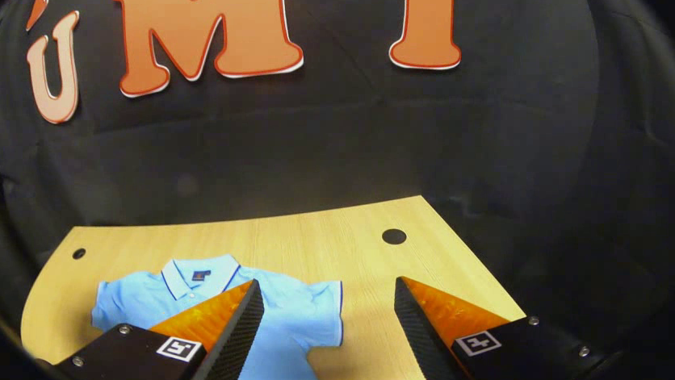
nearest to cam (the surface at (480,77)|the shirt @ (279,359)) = The shirt @ (279,359).
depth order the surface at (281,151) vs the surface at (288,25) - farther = The surface at (281,151).
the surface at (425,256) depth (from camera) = 486 mm.
